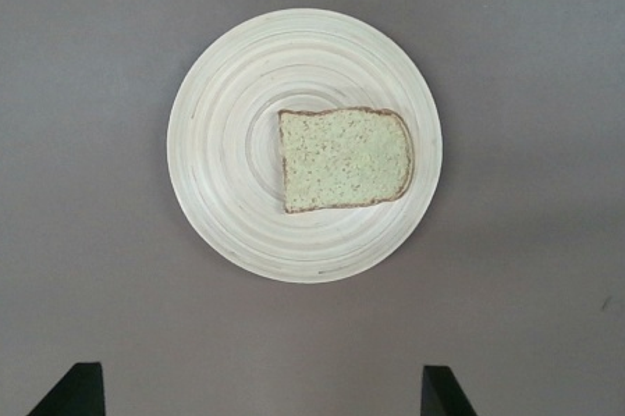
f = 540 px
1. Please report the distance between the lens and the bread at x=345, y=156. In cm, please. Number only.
60.0
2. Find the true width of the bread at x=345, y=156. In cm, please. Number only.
14.4
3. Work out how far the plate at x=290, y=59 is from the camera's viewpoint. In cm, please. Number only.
59.7
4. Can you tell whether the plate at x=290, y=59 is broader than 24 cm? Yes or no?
yes
